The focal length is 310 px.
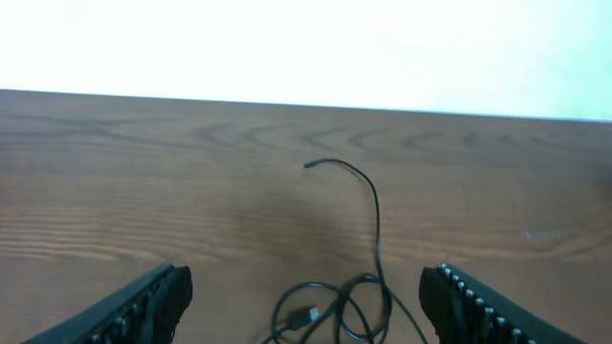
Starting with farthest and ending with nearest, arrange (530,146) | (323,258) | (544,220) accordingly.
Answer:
(530,146)
(544,220)
(323,258)

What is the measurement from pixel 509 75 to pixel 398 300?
1.695ft

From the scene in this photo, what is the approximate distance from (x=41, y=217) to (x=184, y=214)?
7.77 inches

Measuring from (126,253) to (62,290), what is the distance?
0.078 meters

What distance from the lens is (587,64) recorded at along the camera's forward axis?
0.618m

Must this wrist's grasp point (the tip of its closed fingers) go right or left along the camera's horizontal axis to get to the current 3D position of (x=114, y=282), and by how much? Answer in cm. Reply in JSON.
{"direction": "left", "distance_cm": 24.7}

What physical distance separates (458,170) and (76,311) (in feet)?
2.047

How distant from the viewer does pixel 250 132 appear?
1.945 feet

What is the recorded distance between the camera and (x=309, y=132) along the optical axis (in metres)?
0.609

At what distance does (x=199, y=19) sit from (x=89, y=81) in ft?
0.877

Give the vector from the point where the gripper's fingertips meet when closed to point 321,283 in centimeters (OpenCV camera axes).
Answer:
(1.9, 11.5, 32.2)

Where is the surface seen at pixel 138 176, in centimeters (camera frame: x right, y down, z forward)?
(-27.7, 0.6, 50.2)

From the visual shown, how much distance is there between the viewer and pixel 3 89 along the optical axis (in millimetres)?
601

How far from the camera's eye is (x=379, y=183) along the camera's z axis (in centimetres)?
54.2

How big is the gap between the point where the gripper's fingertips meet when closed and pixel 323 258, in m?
0.360

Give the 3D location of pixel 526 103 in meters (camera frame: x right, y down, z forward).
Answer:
(0.486, -0.153, 0.686)

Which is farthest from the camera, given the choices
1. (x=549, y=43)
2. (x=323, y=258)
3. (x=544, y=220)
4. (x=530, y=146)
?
(x=530, y=146)

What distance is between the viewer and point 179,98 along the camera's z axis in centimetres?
63.4

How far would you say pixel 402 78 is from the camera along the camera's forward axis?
624 millimetres

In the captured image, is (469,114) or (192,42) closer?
(192,42)

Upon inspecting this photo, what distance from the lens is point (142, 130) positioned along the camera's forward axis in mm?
569

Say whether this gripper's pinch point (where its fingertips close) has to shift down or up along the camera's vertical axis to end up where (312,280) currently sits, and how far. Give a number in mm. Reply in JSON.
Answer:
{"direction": "down", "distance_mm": 113}

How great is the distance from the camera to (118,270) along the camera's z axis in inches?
15.87

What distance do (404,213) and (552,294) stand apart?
232 millimetres

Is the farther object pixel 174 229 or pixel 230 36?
pixel 230 36

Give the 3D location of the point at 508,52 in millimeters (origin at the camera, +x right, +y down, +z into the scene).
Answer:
(383, -231, 590)

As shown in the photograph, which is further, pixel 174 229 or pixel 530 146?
pixel 530 146
